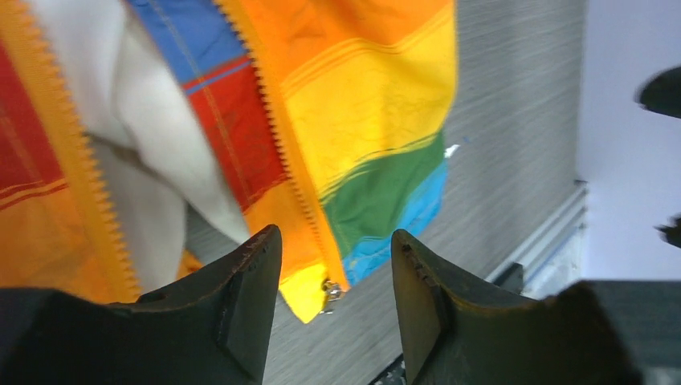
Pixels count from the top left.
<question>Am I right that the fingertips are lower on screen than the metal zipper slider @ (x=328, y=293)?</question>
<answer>No.</answer>
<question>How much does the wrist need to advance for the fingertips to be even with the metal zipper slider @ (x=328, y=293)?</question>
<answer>11 millimetres.</answer>
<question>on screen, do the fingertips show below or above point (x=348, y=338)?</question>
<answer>Above.</answer>
